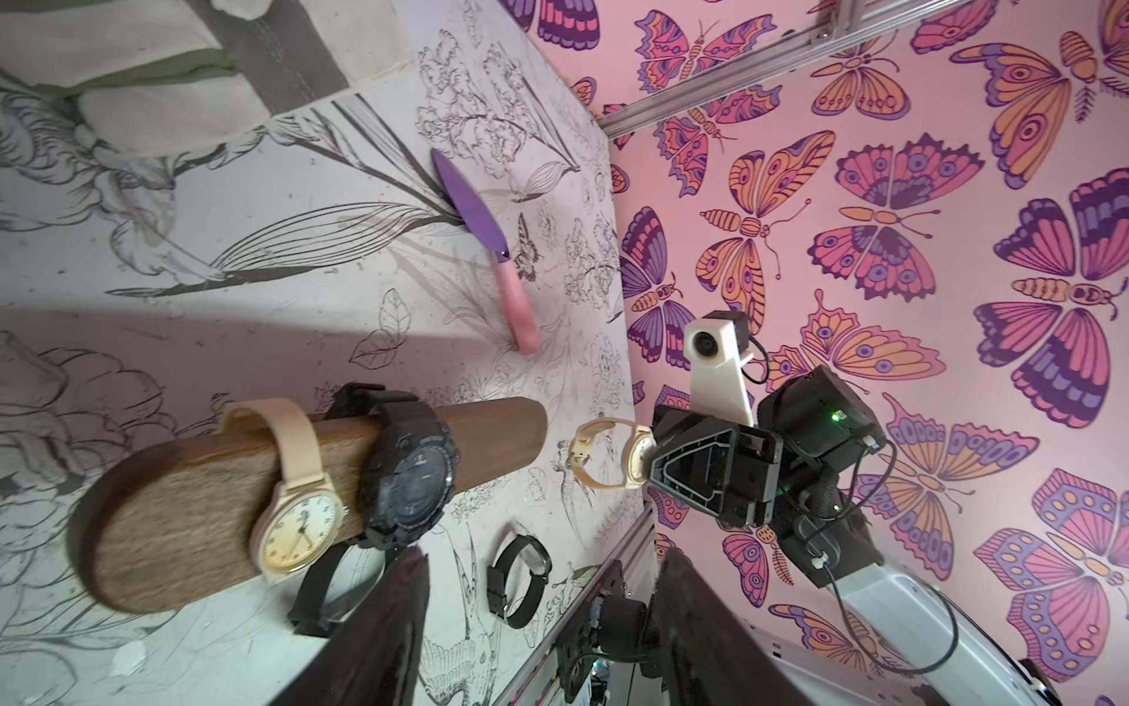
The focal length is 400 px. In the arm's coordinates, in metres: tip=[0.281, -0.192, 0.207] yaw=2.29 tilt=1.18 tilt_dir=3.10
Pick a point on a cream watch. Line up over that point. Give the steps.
Cream watch: at (300, 523)
Where the gripper would land: (298, 531)
Offset right in the picture ≈ 0.000 m
Offset up in the picture ≈ 0.003 m
Picture right, in the arm's axes = (cos(yaw), sin(yaw)) = (cos(2.29), sin(2.29)) = (-0.659, 0.752)
Picture up, in the arm's axes = (-sin(yaw), cos(yaw)) = (-0.752, -0.659)
Move = offset right × picture right + offset up × picture up = 0.000 × (-0.659, 0.752) + 0.003 × (-0.752, -0.659) = (-0.002, -0.002) m
Goal = tip + move = (0.281, -0.192) + (-0.002, -0.002) = (0.279, -0.194) m
Distance to move = √((-0.002)² + (-0.002)²) = 0.003 m
Lined up before the move (within 0.02 m)? 0.003 < 0.02, so yes
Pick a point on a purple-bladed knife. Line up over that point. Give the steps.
Purple-bladed knife: at (480, 222)
Where the gripper would land: (298, 531)
Offset right in the picture ≈ 0.162 m
Offset up in the picture ≈ 0.226 m
Picture right, in the arm's axes = (cos(yaw), sin(yaw)) = (cos(2.29), sin(2.29)) = (-0.659, 0.752)
Picture up, in the arm's axes = (-sin(yaw), cos(yaw)) = (-0.752, -0.659)
Move = offset right × picture right + offset up × picture up = 0.162 × (-0.659, 0.752) + 0.226 × (-0.752, -0.659) = (-0.277, -0.027) m
Goal = tip + move = (0.281, -0.192) + (-0.277, -0.027) = (0.004, -0.219) m
Distance to move = √((-0.277)² + (-0.027)²) = 0.278 m
Lined up before the move (within 0.02 m)? 0.278 ≥ 0.02, so no
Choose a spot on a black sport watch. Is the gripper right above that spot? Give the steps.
Black sport watch: at (406, 493)
Where the gripper would land: (298, 531)
Offset right in the picture ≈ 0.042 m
Offset up in the picture ≈ 0.010 m
Picture right, in the arm's axes = (cos(yaw), sin(yaw)) = (cos(2.29), sin(2.29)) = (-0.659, 0.752)
Picture up, in the arm's axes = (-sin(yaw), cos(yaw)) = (-0.752, -0.659)
Move = offset right × picture right + offset up × picture up = 0.042 × (-0.659, 0.752) + 0.010 × (-0.752, -0.659) = (-0.035, 0.025) m
Goal = tip + move = (0.281, -0.192) + (-0.035, 0.025) = (0.246, -0.167) m
Distance to move = √((-0.035)² + 0.025²) = 0.043 m
Lined up (within 0.02 m)? 0.043 ≥ 0.02, so no
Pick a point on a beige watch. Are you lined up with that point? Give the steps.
Beige watch: at (641, 445)
Where the gripper would land: (298, 531)
Offset right in the picture ≈ 0.181 m
Offset up in the picture ≈ 0.033 m
Picture right, in the arm's axes = (cos(yaw), sin(yaw)) = (cos(2.29), sin(2.29)) = (-0.659, 0.752)
Picture up, in the arm's axes = (-sin(yaw), cos(yaw)) = (-0.752, -0.659)
Move = offset right × picture right + offset up × picture up = 0.181 × (-0.659, 0.752) + 0.033 × (-0.752, -0.659) = (-0.144, 0.114) m
Goal = tip + move = (0.281, -0.192) + (-0.144, 0.114) = (0.137, -0.078) m
Distance to move = √((-0.144)² + 0.114²) = 0.184 m
Lined up (within 0.02 m)? 0.184 ≥ 0.02, so no
